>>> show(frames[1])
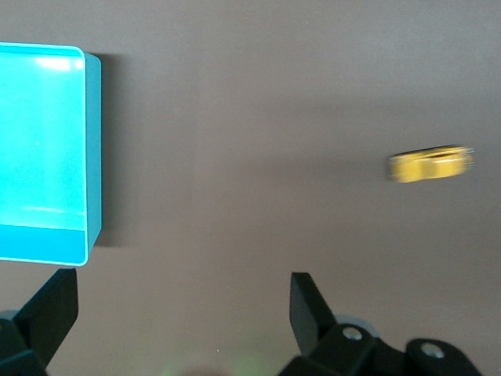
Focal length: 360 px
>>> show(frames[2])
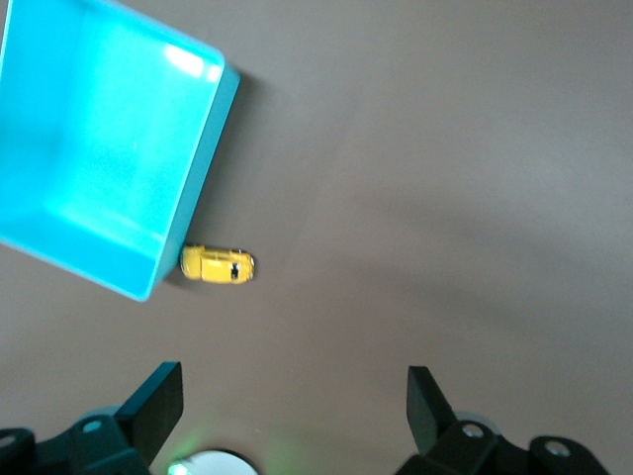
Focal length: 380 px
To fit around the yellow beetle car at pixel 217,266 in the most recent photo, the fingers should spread 2.0 inches.
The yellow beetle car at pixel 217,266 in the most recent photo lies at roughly 21.8 inches from the camera.
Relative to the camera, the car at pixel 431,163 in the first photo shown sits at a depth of 23.1 inches.
